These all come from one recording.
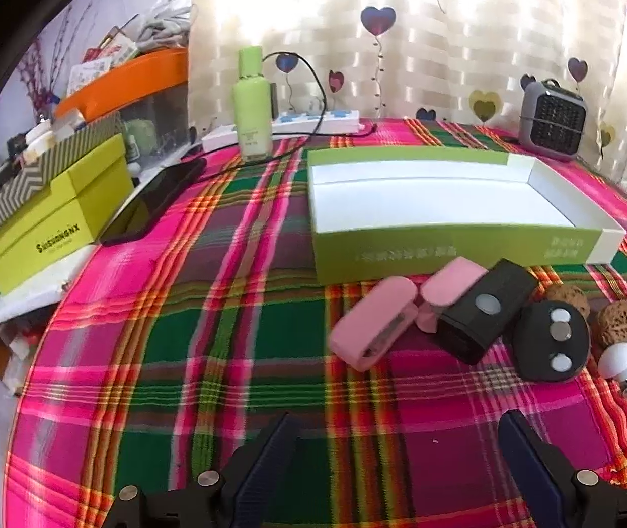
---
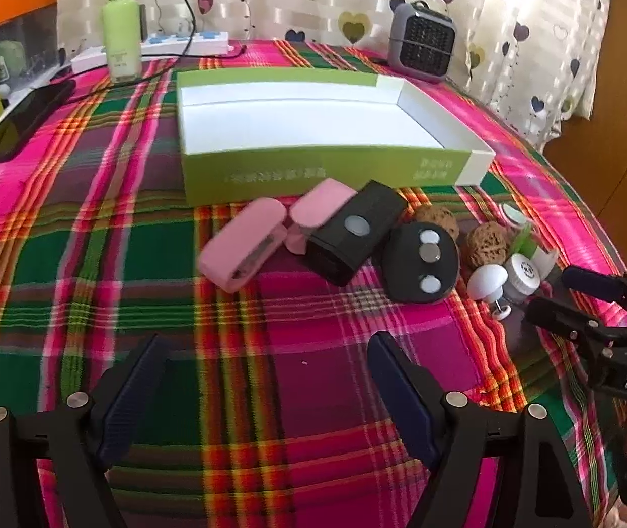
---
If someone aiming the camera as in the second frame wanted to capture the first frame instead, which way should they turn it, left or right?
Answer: Left
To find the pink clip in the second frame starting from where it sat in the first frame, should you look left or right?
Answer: Left
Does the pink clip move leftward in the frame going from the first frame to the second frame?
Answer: Yes
